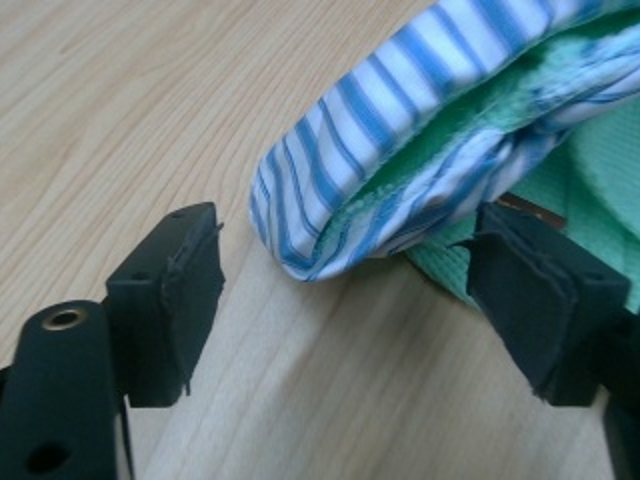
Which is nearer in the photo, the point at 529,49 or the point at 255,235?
the point at 529,49

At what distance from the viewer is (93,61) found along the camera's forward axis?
0.22m

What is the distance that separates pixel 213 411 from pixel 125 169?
0.11 meters

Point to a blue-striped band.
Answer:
(411,111)

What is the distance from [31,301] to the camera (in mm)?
156

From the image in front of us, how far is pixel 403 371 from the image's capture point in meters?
0.12

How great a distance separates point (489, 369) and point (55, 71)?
0.25 m

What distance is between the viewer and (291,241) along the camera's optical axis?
0.10 m

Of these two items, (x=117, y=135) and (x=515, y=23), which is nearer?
(x=515, y=23)

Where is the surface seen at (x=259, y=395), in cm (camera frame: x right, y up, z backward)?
(-1.8, -4.5, -12.6)

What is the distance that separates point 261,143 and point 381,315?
85 mm

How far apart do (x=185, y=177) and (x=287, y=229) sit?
0.288ft

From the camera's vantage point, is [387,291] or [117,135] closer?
[387,291]

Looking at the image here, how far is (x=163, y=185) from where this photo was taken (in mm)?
172

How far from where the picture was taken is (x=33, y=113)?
0.21 meters

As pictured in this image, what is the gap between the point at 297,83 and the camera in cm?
18.6

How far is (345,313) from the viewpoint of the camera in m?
0.13

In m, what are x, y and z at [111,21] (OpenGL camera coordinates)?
(-0.117, 0.122, -0.238)
